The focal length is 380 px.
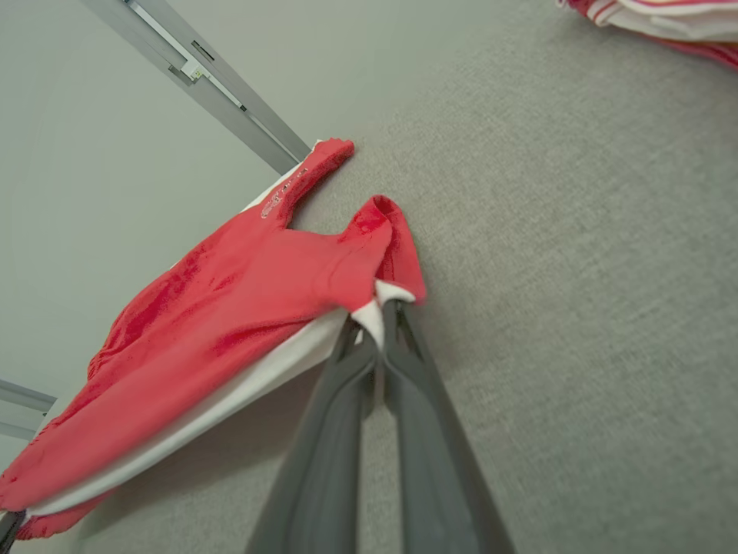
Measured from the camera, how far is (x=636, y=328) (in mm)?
120

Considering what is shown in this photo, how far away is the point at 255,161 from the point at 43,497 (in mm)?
579

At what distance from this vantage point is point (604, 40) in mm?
192

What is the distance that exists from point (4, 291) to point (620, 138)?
3.610 feet

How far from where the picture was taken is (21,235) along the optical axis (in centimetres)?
70.5

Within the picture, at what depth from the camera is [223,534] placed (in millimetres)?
179

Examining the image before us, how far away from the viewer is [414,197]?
21.9 centimetres

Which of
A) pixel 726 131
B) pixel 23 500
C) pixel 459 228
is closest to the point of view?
pixel 726 131

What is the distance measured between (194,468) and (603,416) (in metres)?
0.21

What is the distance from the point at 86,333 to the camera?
910 millimetres

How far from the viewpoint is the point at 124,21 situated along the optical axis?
512mm

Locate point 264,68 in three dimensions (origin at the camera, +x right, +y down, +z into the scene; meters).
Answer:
(-0.163, -0.323, 0.579)

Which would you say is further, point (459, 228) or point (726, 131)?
point (459, 228)

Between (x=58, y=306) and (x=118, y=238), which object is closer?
(x=118, y=238)

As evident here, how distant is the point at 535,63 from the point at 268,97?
0.50 metres

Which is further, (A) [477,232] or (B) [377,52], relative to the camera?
(B) [377,52]

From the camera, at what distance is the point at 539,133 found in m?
0.19

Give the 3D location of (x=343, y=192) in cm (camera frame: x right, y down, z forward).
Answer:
(-1.9, -6.2, 27.7)

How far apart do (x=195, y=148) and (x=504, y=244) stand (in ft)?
2.08

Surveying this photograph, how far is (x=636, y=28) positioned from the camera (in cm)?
16.9

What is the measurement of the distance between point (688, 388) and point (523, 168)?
0.11 m

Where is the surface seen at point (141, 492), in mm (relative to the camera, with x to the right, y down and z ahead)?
(-148, 140, 240)

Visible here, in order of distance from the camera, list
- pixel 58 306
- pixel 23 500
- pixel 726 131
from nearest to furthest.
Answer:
pixel 726 131
pixel 23 500
pixel 58 306
